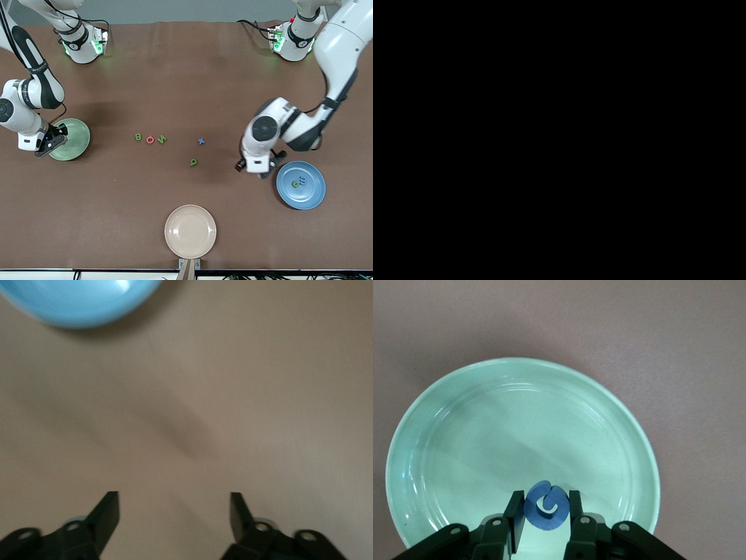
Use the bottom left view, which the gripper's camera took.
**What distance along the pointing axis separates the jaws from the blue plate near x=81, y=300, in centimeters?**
6.3 cm

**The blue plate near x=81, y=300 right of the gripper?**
No

